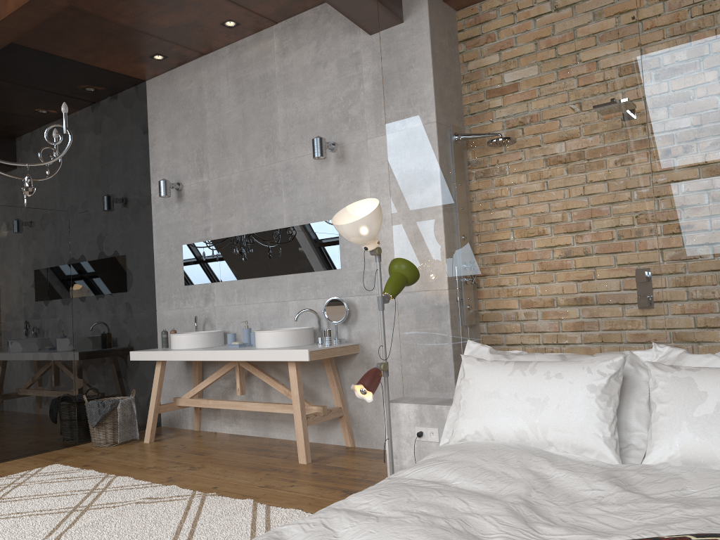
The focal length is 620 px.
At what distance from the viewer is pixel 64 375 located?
5.24 metres

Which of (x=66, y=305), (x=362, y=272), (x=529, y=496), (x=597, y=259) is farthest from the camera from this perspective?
(x=66, y=305)

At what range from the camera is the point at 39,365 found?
200 inches

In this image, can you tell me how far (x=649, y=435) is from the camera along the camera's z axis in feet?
7.50

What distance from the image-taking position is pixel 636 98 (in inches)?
112

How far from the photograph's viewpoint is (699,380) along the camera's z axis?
7.30 feet

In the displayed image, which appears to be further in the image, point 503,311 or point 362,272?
point 362,272

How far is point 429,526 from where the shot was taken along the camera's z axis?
172cm

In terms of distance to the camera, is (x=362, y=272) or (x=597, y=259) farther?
(x=362, y=272)

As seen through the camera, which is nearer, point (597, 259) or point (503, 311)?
point (597, 259)

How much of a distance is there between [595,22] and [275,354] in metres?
2.78

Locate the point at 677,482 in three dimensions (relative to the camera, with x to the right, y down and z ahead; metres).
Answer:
(1.02, 0.68, 2.01)

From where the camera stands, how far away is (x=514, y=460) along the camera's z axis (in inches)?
90.2

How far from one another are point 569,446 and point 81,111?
5.02 meters

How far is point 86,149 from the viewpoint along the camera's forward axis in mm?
5570

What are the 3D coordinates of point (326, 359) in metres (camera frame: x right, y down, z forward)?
(-0.25, 0.67, 4.63)

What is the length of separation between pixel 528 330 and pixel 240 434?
3055 mm

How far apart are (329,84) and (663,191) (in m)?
2.74

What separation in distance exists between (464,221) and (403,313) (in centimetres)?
64

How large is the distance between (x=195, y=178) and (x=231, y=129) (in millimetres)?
616

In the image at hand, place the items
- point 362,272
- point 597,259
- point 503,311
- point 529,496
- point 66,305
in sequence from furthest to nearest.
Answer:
point 66,305
point 362,272
point 503,311
point 597,259
point 529,496

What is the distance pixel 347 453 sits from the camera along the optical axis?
4.37 metres

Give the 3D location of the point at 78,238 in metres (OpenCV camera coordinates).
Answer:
(-2.45, -0.27, 5.43)
